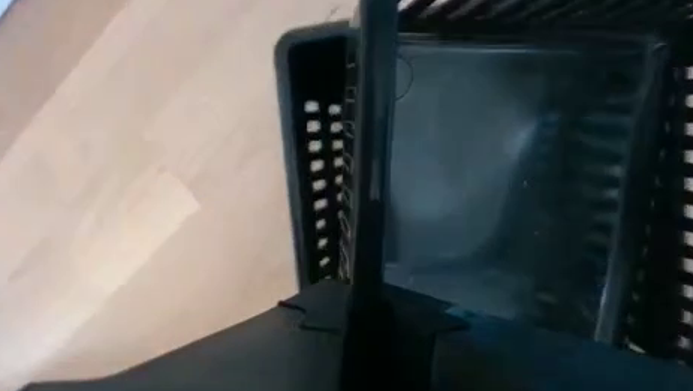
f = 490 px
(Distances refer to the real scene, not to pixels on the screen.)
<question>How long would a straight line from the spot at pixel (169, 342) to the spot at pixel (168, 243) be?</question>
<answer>It's about 5.7 centimetres.</answer>
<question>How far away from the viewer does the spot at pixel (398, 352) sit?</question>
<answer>Looks like 7.1 centimetres.</answer>
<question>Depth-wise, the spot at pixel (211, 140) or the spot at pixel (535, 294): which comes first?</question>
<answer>The closer one is the spot at pixel (535, 294).</answer>
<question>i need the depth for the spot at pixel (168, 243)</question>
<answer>About 25.7 centimetres from the camera.</answer>
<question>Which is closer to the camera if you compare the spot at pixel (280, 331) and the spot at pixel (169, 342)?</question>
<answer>The spot at pixel (280, 331), it seems.</answer>
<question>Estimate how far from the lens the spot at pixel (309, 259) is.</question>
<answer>Looks like 19.3 centimetres.</answer>
